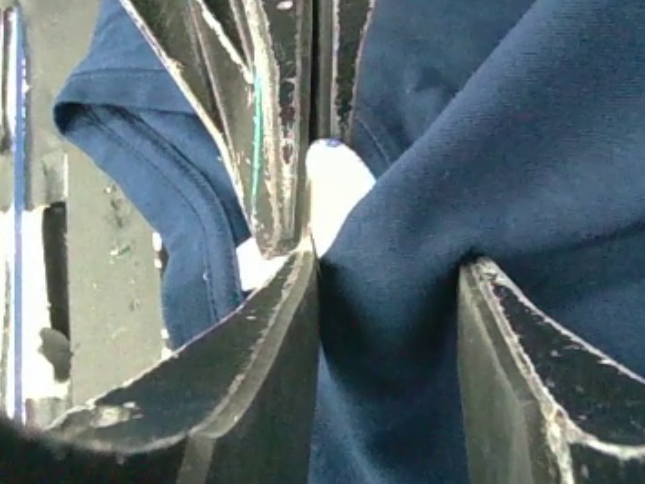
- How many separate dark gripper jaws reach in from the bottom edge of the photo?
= Two
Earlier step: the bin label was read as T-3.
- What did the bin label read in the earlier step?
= T-3
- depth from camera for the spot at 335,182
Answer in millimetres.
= 150
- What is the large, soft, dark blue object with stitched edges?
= It is a piece of fabric that looks like a garment.
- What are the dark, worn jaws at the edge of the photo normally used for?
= They are used for gripping and holding objects.
